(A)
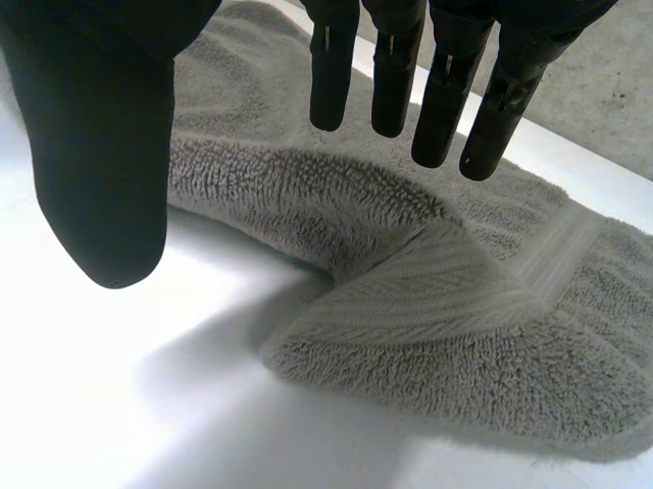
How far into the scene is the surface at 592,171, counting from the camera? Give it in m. 0.514m
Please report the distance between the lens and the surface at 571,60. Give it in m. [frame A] 0.557m
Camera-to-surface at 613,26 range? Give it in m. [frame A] 0.517m
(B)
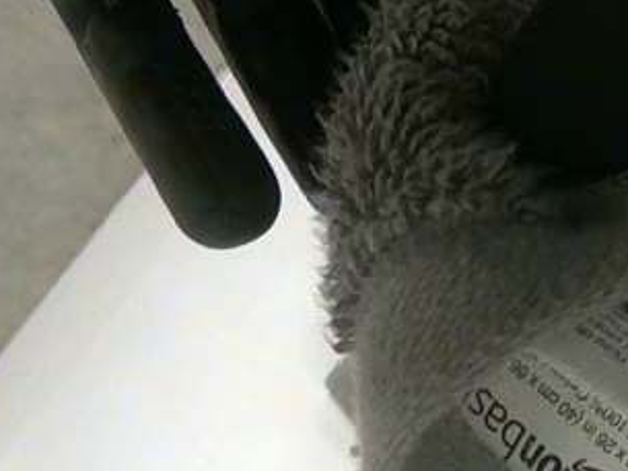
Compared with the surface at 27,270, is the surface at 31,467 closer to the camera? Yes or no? yes
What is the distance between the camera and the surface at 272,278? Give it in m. 0.371m
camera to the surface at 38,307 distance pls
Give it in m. 0.639m
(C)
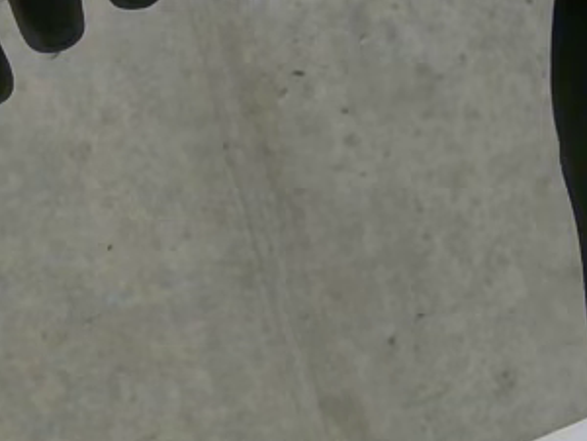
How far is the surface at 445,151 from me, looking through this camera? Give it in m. 0.779m
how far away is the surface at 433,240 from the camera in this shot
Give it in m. 0.773m
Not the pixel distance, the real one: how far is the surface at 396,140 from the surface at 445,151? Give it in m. 0.054m
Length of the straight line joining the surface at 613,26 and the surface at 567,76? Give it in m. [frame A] 0.072m
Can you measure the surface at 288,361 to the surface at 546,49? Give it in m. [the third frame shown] 0.422m
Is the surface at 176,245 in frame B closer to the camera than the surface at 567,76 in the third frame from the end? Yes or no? yes
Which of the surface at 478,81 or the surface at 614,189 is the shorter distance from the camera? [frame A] the surface at 614,189
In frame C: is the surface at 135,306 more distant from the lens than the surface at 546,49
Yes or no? no
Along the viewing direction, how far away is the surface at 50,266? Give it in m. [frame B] 0.637m
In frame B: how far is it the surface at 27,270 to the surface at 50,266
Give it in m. 0.015m
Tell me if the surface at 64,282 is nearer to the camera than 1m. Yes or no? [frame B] yes
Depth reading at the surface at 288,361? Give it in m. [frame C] 0.724m
